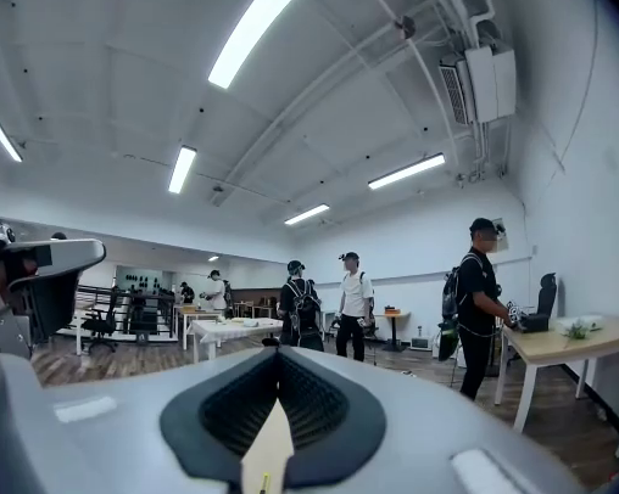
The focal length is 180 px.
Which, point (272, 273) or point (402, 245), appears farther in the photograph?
point (272, 273)

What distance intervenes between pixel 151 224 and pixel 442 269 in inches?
246.39

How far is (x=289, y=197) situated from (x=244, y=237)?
1708 millimetres

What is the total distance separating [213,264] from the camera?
22.009ft

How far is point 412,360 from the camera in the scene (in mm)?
2802

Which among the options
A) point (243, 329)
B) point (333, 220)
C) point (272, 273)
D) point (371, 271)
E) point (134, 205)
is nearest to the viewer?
point (243, 329)

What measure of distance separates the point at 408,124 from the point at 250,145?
2620mm

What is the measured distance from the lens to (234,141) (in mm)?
2773

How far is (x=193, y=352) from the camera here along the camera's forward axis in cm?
259.0

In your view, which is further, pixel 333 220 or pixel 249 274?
pixel 249 274

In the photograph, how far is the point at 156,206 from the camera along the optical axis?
320.9cm

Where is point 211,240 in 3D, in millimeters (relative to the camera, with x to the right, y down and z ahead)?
(-2432, -184, 4164)

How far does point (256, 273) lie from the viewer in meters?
7.10

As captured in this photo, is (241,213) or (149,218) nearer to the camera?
(149,218)

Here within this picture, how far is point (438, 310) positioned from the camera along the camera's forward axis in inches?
136.33

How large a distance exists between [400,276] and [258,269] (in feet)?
16.80

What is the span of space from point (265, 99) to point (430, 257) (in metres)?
4.19

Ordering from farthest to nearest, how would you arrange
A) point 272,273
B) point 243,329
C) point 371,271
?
1. point 272,273
2. point 371,271
3. point 243,329

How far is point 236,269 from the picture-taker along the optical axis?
23.292 ft

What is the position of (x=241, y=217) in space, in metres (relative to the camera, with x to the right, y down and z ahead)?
(-1.909, -0.870, 4.968)

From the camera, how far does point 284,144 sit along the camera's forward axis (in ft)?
8.96

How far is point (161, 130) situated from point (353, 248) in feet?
16.38

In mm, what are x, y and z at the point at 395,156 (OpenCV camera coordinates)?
(1615, -1658, 3154)
